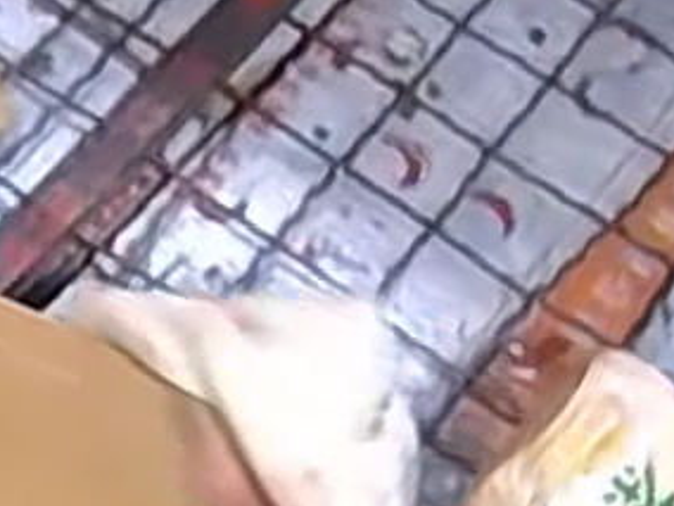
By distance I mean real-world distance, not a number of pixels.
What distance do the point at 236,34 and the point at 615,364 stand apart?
0.265 metres

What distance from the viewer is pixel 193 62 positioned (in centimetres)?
70.5

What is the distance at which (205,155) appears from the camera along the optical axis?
0.681 meters

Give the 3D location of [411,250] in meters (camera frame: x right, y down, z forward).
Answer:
(0.031, -0.001, 0.661)

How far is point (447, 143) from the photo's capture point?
0.687 m

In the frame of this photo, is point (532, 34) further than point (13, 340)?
Yes

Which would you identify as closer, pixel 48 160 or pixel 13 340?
pixel 13 340

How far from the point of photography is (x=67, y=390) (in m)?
0.513

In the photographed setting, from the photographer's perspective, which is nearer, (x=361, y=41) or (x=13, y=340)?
(x=13, y=340)

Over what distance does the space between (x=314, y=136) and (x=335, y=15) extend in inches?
2.46

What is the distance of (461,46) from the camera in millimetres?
711

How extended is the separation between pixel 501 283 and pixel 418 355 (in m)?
0.047

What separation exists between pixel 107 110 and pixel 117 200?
0.150ft

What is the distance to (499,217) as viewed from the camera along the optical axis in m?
0.664

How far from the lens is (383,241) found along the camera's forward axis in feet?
2.171

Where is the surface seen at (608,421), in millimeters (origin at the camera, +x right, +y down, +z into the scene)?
(88, 55, 516)

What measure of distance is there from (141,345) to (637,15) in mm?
318

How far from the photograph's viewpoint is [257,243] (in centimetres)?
66.1

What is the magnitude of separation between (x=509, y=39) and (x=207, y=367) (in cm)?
27.3

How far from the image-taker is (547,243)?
65.8 cm

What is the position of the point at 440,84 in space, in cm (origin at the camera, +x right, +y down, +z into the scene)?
(4.5, -7.3, 69.7)
